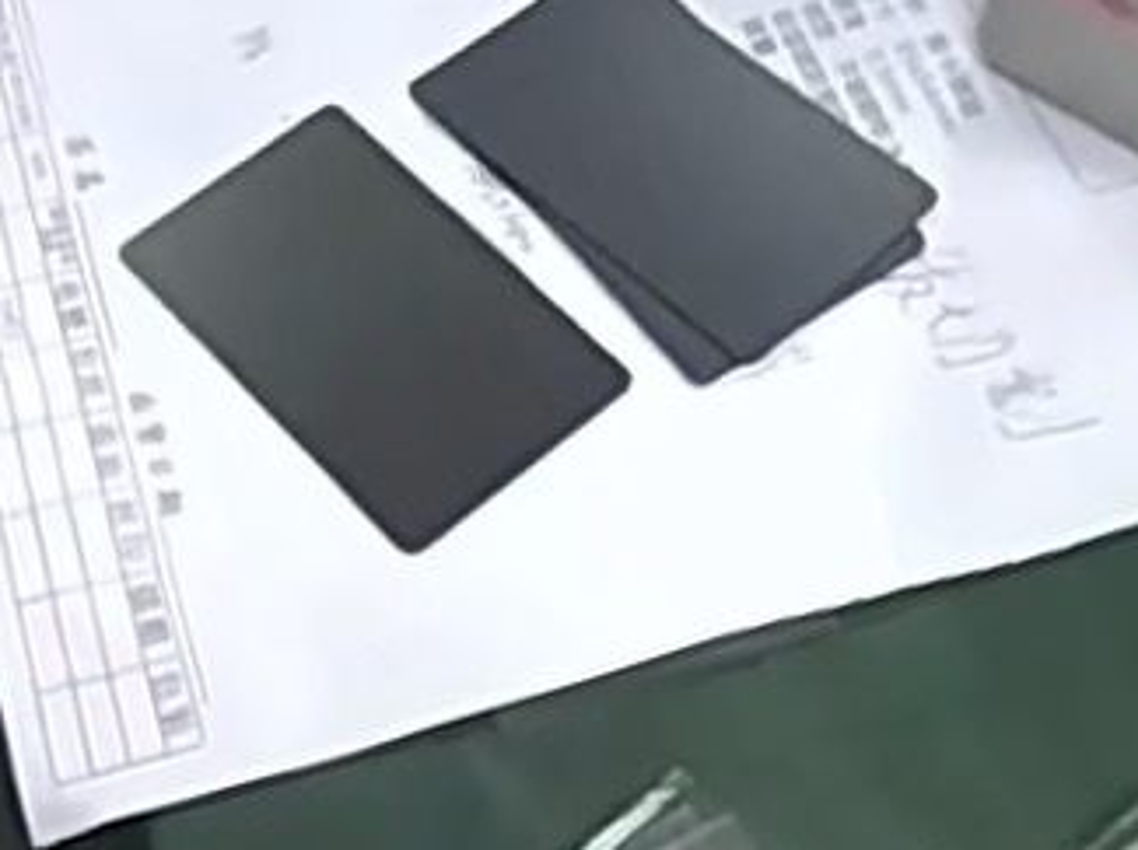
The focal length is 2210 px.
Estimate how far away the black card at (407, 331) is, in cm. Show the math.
Opposite edges: (233, 167), (526, 473)
Physical size: about 7.7 cm
Size in the image = sqrt((526 - 233)^2 + (473 - 167)^2) = 424 px
Distance from the camera = focal length * physical size / size in the image = 2210 * 7.7 / 424 = 40.1 cm
